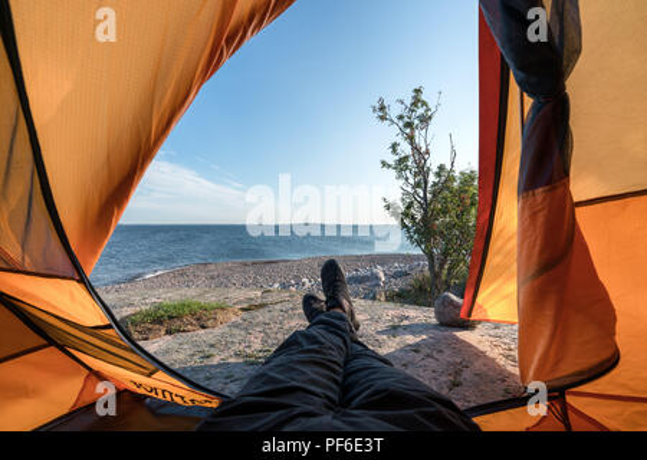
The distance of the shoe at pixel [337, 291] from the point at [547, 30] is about 78.4cm.
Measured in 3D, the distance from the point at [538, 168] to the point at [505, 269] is 45.0cm.
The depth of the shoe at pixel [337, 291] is 92.3cm.
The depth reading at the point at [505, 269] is 80.2cm.
